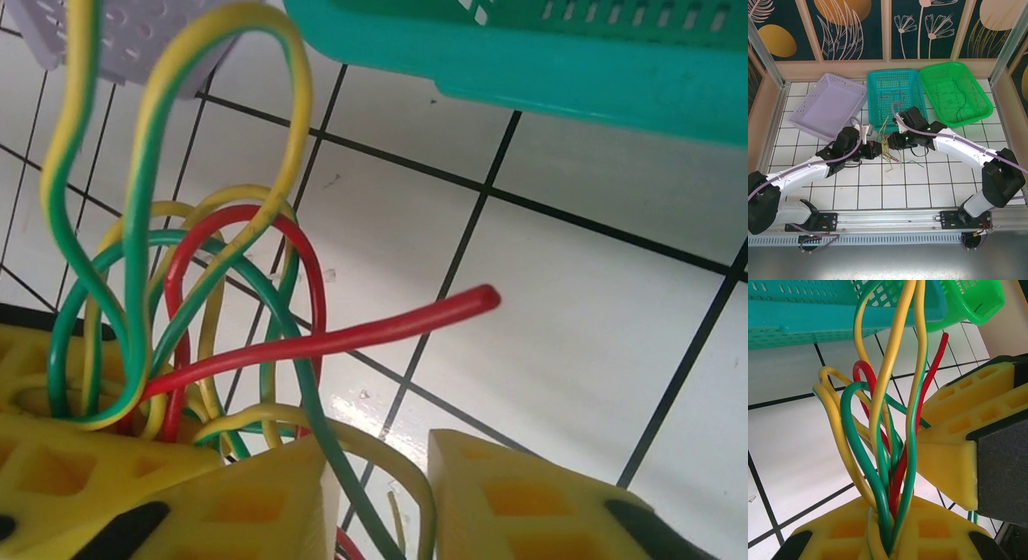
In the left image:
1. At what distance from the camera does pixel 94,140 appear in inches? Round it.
Maybe 14 inches.
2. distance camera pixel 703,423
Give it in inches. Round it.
Estimated at 7 inches.
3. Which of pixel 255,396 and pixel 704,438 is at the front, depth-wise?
I'd say pixel 704,438.
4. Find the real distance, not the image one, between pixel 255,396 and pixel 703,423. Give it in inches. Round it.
Close to 9 inches.
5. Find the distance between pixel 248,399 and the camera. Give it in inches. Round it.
That's 11 inches.
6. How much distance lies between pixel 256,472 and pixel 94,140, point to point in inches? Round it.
About 15 inches, straight-line.
